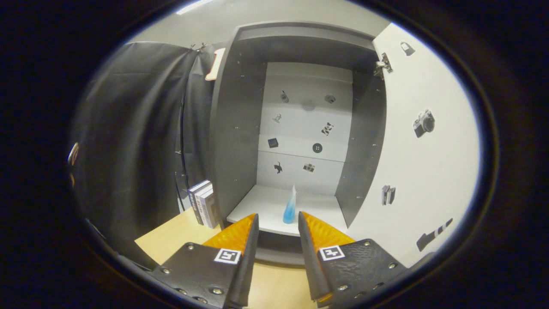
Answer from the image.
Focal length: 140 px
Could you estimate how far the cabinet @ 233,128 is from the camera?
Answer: 0.364m.
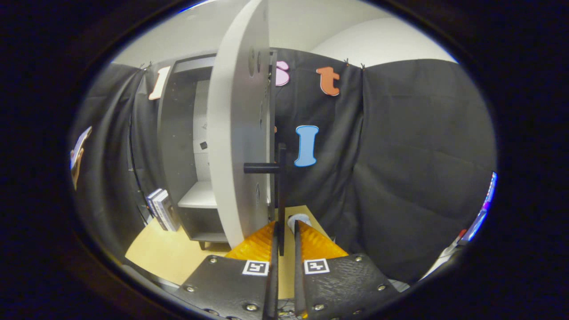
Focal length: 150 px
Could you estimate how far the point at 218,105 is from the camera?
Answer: 0.068m.
